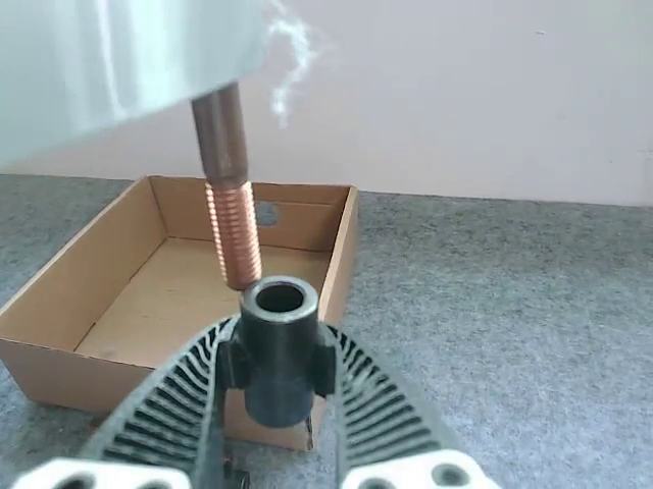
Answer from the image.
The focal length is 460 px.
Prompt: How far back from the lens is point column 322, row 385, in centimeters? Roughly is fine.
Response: 11 centimeters

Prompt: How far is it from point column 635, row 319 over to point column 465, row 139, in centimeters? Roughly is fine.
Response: 20 centimeters

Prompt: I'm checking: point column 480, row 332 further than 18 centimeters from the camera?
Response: yes

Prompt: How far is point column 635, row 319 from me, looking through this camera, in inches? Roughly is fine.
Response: 13 inches

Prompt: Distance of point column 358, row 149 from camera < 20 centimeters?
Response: no

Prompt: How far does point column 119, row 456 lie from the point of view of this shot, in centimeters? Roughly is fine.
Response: 8 centimeters

